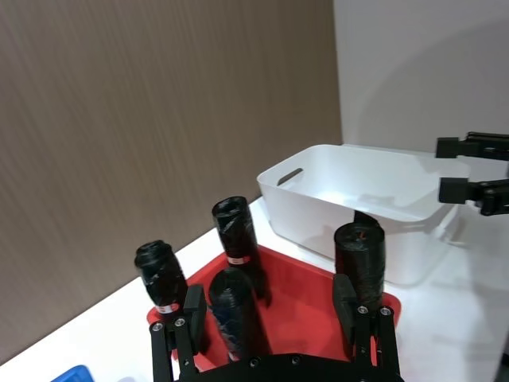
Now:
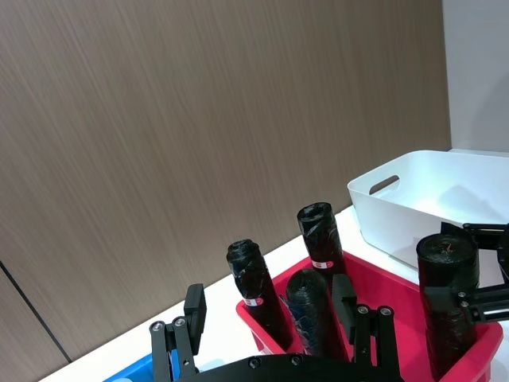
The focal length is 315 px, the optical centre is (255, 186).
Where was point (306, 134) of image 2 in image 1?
[214, 127]
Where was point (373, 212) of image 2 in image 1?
[283, 203]
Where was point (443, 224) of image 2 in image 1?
[356, 213]
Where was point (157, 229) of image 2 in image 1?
[40, 236]
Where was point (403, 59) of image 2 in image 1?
[304, 58]
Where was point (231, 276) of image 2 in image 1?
[136, 281]
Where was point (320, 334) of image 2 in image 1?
[247, 336]
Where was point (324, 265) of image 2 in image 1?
[241, 261]
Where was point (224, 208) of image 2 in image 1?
[126, 207]
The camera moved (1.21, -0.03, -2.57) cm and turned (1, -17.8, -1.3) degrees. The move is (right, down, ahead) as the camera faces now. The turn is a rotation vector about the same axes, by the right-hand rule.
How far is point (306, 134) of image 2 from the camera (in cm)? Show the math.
Same point in image 1: (214, 127)
Lens distortion: small
Without the rotation = (214, 127) rotated by (-1, 17.8, 1.3) degrees = (314, 132)
Disparity in x = 314 − 306 = 8 px, too small to triangulate
Depth by eye ≈ 64.1 cm
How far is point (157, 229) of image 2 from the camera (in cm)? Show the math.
Same point in image 1: (40, 236)
Lens distortion: small
Without the rotation = (40, 236) rotated by (-1, 17.8, 1.3) degrees = (160, 231)
Disparity in x = 160 − 157 = 3 px, too small to triangulate
Depth by eye ≈ 53.7 cm
